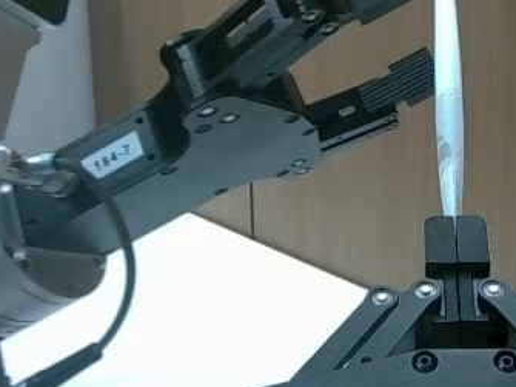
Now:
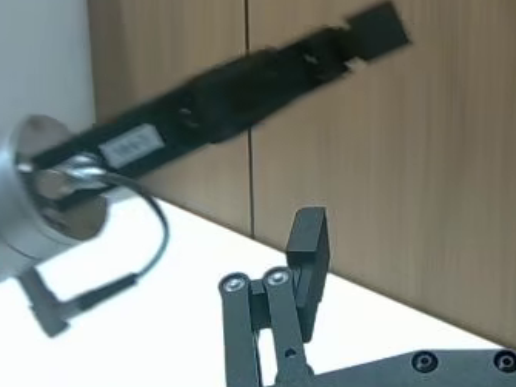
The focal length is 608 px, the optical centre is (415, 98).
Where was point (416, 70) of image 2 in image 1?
hidden
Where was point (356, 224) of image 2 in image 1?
[356, 224]
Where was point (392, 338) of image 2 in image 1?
hidden
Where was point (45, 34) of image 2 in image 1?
[45, 35]
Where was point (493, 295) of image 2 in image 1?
hidden
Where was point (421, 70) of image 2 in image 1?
hidden
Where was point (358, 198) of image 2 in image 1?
[358, 198]
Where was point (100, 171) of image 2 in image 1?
moved
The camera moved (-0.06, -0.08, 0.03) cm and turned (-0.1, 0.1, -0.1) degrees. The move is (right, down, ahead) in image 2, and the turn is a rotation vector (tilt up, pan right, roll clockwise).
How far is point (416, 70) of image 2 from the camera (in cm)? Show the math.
In image 1: hidden, so can't triangulate
Depth ≈ 50.2 cm
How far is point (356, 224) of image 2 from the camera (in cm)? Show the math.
In image 1: (356, 224)
Lens distortion: small
With the camera's turn undone = (356, 224) rotated by (0.1, -0.1, 0.1) degrees = (355, 223)
Disparity in x = 355 − 356 = -1 px, too small to triangulate
Depth ≈ 57.5 cm
